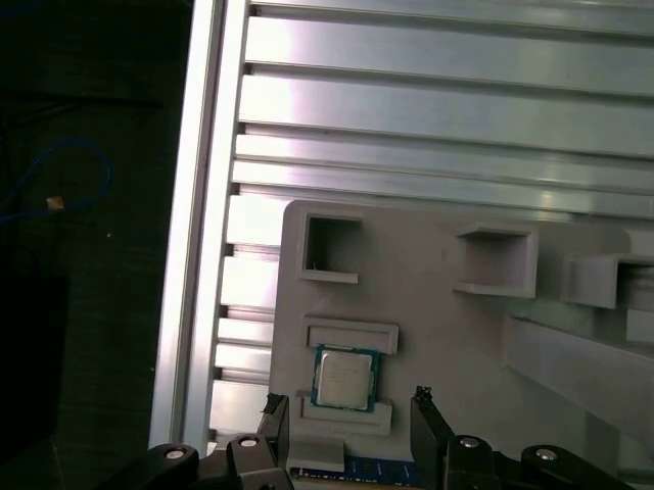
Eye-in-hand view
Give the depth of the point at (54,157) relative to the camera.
Depth: 113.8cm.

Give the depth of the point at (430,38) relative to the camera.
Depth: 26.2cm.

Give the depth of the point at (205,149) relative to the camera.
Depth: 26.8cm.

